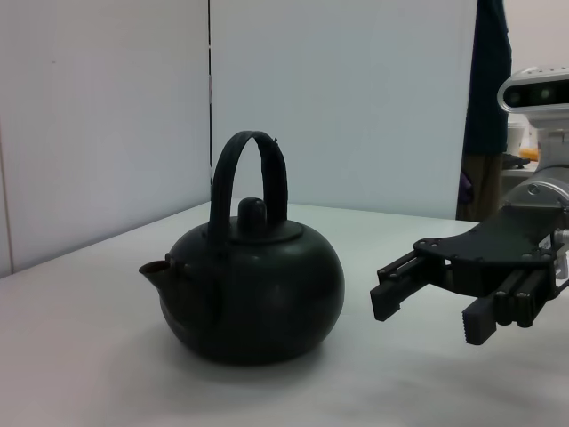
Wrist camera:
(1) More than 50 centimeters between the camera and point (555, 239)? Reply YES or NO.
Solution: NO.
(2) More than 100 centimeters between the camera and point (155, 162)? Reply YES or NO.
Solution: NO.
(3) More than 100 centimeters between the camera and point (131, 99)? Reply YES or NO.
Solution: NO.
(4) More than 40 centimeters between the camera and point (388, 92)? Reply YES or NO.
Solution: YES.
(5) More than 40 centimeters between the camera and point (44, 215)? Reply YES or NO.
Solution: YES.
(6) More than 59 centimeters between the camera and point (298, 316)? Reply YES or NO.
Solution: NO.
